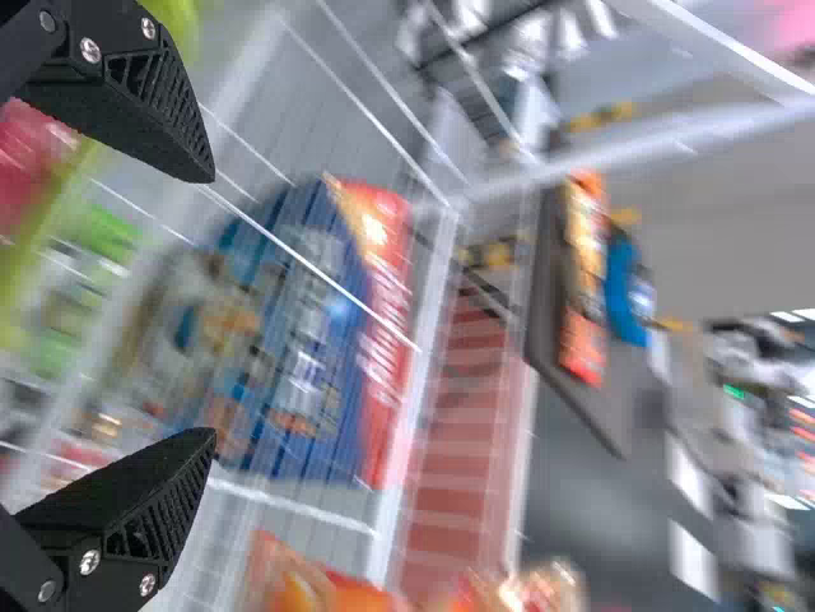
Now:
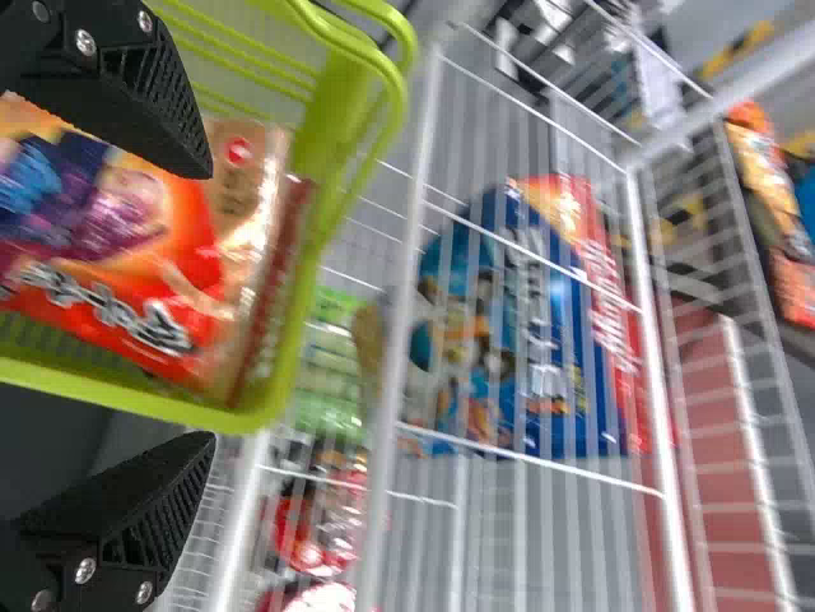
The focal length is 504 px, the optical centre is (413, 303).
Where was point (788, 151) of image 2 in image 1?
[613, 221]
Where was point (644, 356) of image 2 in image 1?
[405, 392]
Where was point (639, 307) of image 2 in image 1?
[416, 343]
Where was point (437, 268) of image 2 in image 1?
[229, 248]
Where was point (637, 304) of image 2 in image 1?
[416, 338]
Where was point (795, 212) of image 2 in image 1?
[601, 276]
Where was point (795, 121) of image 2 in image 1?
[627, 198]
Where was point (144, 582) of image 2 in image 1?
on the gripper
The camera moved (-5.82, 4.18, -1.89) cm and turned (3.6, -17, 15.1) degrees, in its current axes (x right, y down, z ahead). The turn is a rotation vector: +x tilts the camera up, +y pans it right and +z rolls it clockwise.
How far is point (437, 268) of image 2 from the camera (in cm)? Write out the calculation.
Match in image 1: (229, 248)
Lens distortion: small
Without the rotation = (229, 248) rotated by (-3.6, 17, -15.1) degrees = (381, 310)
Parallax in x = 381 - 437 = -56 px
Pixels from centre = 381 - 413 = -32 px
Depth = (focal length * move right - pixels from centre * move ahead) / parallax = (504 * (-5.82) - (-32) * (-1.89)) / (-56) = (-2933.28 - 60.48) / (-56) = -2993.76 / (-56) = 53.5 cm
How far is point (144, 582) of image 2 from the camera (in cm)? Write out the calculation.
Match in image 1: it moves with the camera, so can't triangulate
Estimated depth: about 11.6 cm
